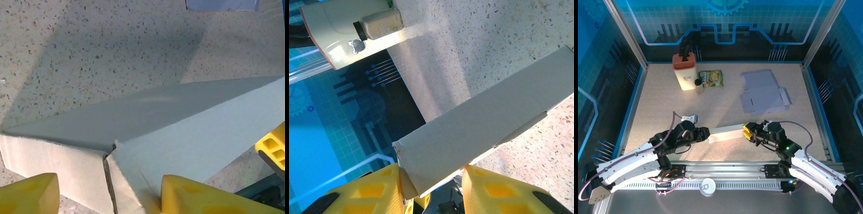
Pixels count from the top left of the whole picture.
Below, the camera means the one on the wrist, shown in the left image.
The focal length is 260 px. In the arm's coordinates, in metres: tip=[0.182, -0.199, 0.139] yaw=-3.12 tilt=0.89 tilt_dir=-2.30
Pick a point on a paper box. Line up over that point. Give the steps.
Paper box: pixel (160, 126)
Where the gripper would land: (106, 187)
Gap right in the picture ≈ 0.026 m
Gap up in the picture ≈ 0.022 m
Picture right, in the arm's axes = (cos(yaw), sin(yaw)) = (cos(-3.12), sin(-3.12)) = (-1.000, -0.022)
Picture up, in the arm's axes = (-sin(yaw), cos(yaw)) = (0.022, -1.000)
Move = gap right · picture right + gap up · picture up = 0.026 · (-1.000, -0.022) + 0.022 · (0.022, -1.000) = (-0.026, -0.023) m
New position = tip + move = (0.182, -0.199) + (-0.026, -0.023) = (0.156, -0.222) m
Length of the move = √((-0.026)² + (-0.023)²) = 0.035 m
Lined up before moving (within 0.02 m)? 0.035 ≥ 0.02, so no
